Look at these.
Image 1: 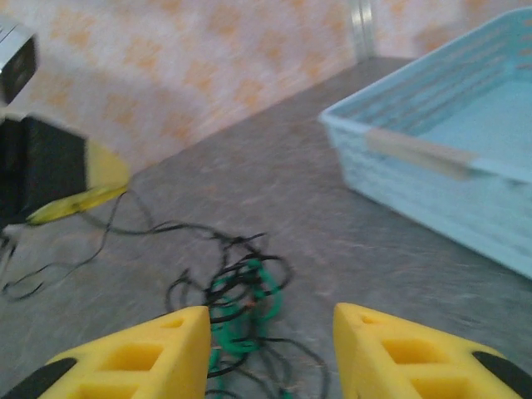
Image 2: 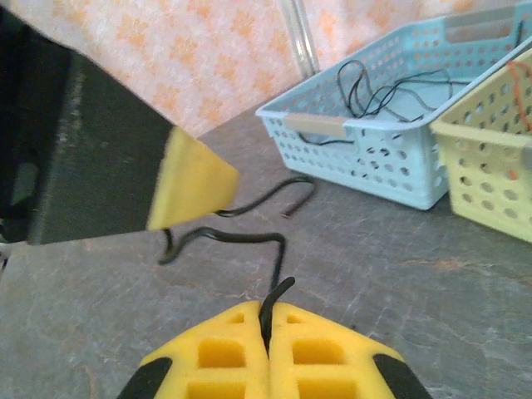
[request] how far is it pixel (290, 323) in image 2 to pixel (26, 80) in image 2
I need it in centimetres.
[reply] 8.7
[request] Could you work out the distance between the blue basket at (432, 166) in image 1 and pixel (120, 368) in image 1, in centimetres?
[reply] 19.0
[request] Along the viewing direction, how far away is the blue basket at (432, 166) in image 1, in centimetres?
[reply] 19.6
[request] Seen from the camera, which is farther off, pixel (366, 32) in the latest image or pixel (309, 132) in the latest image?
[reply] pixel (366, 32) in the latest image
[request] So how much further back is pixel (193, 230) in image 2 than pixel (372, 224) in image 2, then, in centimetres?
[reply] 7.6
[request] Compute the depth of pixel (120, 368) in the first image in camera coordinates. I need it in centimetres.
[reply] 7.1
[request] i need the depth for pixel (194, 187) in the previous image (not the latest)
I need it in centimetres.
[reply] 43.3
